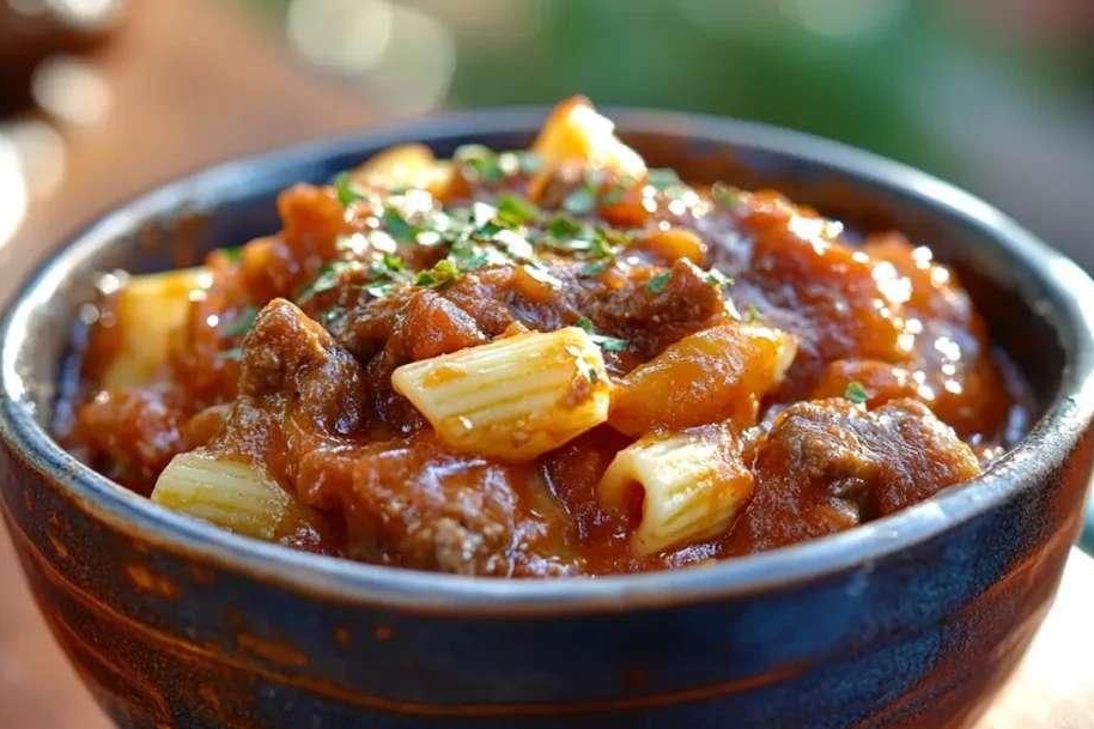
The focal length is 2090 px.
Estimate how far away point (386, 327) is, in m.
0.270
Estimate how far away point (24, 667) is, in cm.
32.0
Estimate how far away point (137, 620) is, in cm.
23.6
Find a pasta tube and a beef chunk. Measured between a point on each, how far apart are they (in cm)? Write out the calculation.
Pasta tube: pixel (511, 393), depth ≈ 25.2 cm
Beef chunk: pixel (846, 469), depth ≈ 25.6 cm
Offset across the image ≈ 4.2 cm
Depth offset = 25.6 − 25.2 = 0.4 cm
Straight-line distance = √(offset across the image² + depth offset²) = √(4.2² + 0.4²) = 4.2 cm
